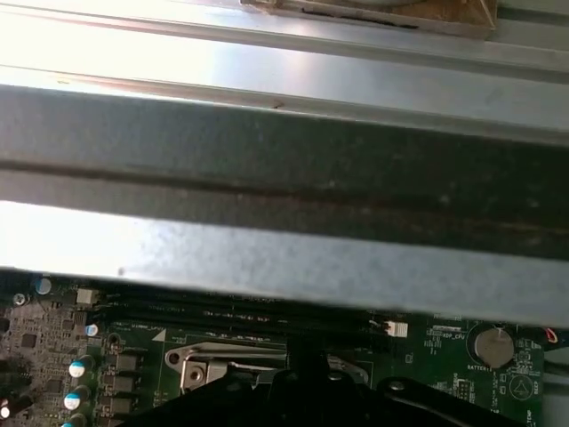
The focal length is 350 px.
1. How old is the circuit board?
The photo can't show how old the circuit board is.
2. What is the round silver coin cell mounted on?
The green circuit board
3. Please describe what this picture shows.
A close view of a green computer motherboard, with wide metal bars crossing above it and a dark gripper reaching in from the bottom edge.
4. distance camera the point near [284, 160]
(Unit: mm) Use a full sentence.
In camera coordinates, the point near [284, 160] has a depth of 35 mm.
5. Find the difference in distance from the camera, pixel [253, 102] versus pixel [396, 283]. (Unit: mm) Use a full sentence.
Pixel [253, 102] is more remote from the camera than pixel [396, 283] by 183 mm.
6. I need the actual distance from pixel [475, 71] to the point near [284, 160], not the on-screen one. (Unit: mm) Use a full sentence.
The real-world distance between pixel [475, 71] and the point near [284, 160] is approximately 238 mm.
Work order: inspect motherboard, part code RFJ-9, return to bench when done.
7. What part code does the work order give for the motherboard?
The part code is RFJ-9.
